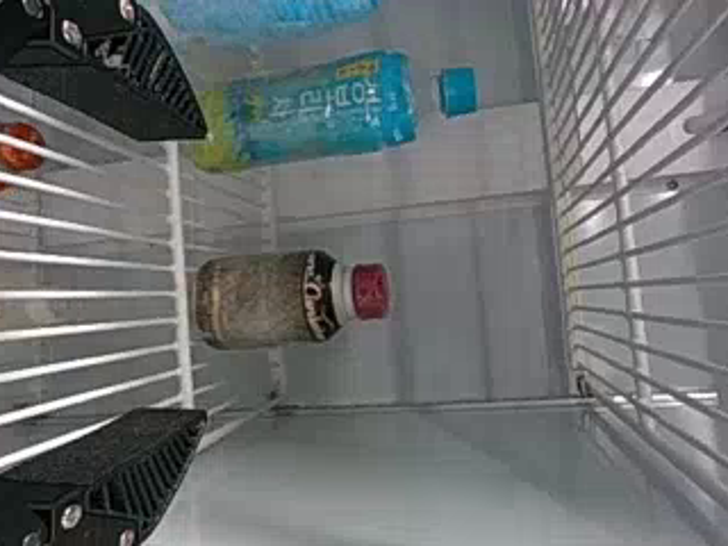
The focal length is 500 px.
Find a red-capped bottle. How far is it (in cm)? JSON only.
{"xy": [267, 299], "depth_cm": 32.4}
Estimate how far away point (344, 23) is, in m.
0.216
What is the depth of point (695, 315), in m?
0.445
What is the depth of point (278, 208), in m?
0.508
